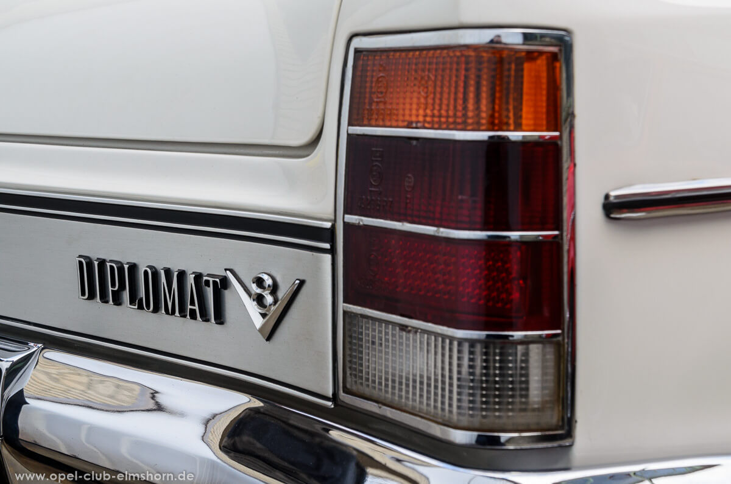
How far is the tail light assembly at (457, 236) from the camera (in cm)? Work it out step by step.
Edges: (457, 28), (457, 443)
Actual size ≈ 26.2 cm
Size in pixels = 443 − 28 = 415 px
Focal length ≈ 2130 px
Distance = focal length × actual size / size in pixels = 2130 × 26.2 / 415 = 134.5 cm
